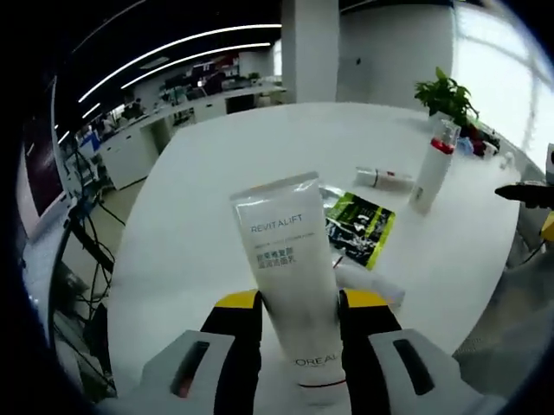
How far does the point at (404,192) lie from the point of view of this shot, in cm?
About 31.3 cm.

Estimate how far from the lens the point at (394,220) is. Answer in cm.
About 26.2 cm.

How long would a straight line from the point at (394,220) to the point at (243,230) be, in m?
About 0.256 m.

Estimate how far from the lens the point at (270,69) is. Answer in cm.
About 415.9 cm.

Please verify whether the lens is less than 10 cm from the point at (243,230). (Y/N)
Y.

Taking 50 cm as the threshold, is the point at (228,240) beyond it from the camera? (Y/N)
N.

